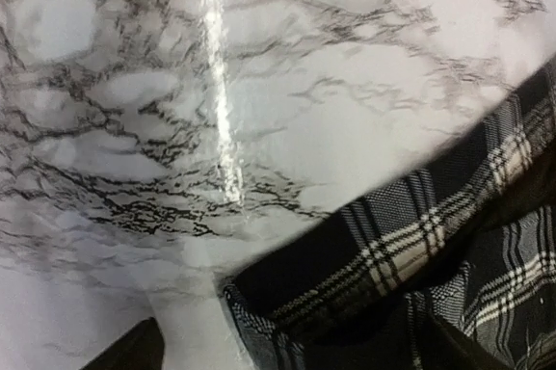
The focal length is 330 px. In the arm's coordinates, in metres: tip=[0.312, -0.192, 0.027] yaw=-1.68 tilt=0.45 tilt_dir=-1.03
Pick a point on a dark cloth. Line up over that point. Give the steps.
Dark cloth: at (433, 259)
Spot straight below the gripper: (277, 318)
Offset right in the image ≈ 0.069 m
Offset up in the image ≈ 0.010 m
Image right, in the arm's axes = (cos(yaw), sin(yaw)) = (cos(-1.68), sin(-1.68)) = (-0.109, -0.994)
Image up, in the arm's axes = (-sin(yaw), cos(yaw)) = (0.994, -0.109)
Move = offset right × image right + offset up × image up = 0.069 × (-0.109, -0.994) + 0.010 × (0.994, -0.109) = (0.002, -0.070) m
Goal = tip + move = (0.312, -0.192) + (0.002, -0.070) = (0.314, -0.262) m
Length of the move = √(0.002² + (-0.070)²) = 0.070 m
Lined up already (within 0.02 m)? 0.070 ≥ 0.02, so no
